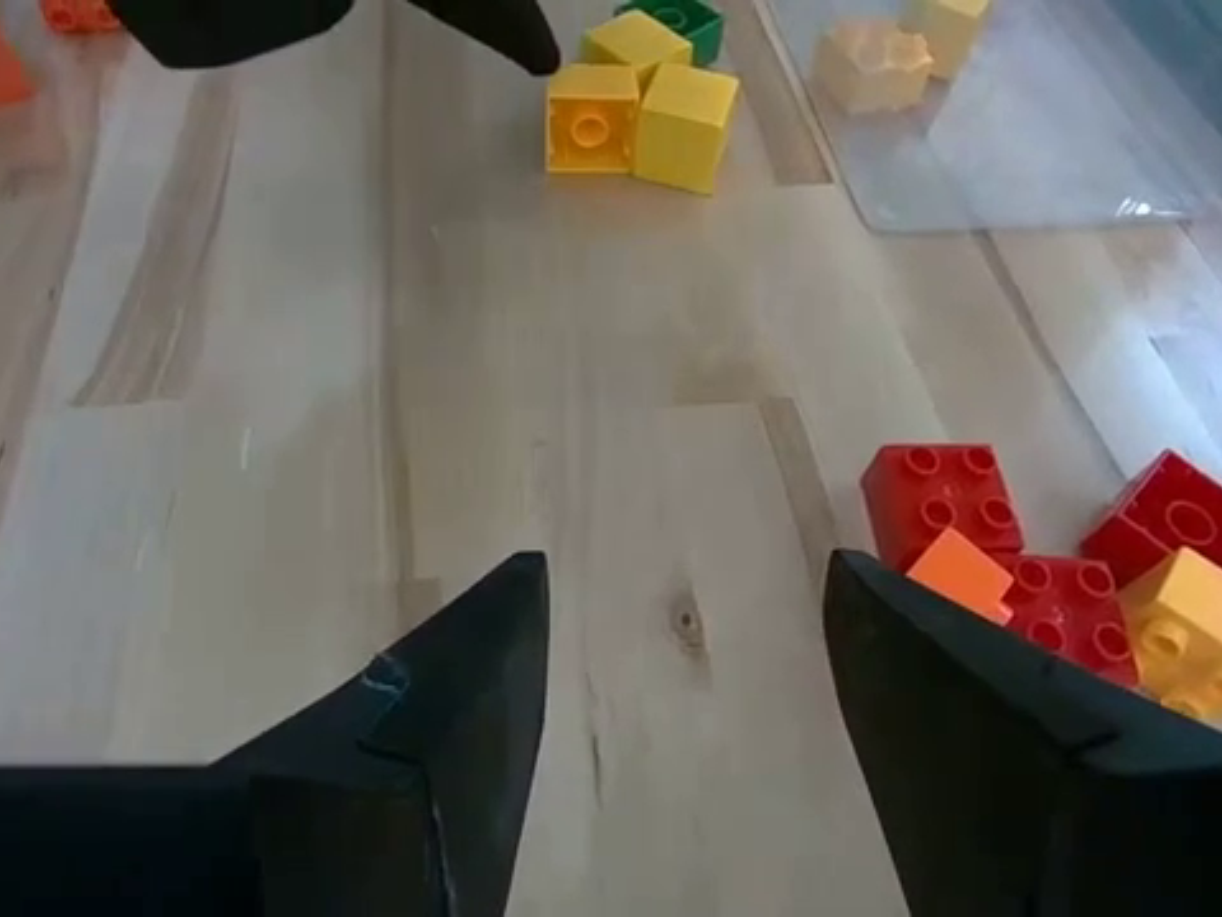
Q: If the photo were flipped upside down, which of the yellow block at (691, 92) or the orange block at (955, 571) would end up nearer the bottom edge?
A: the yellow block
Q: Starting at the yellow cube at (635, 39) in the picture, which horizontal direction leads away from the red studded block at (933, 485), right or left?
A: left
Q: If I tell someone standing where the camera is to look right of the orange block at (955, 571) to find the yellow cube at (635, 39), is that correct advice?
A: no
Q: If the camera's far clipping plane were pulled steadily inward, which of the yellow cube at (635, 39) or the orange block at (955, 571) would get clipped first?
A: the yellow cube
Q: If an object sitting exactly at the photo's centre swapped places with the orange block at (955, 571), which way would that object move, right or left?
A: right
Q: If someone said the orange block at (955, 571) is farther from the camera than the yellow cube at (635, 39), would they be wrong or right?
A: wrong
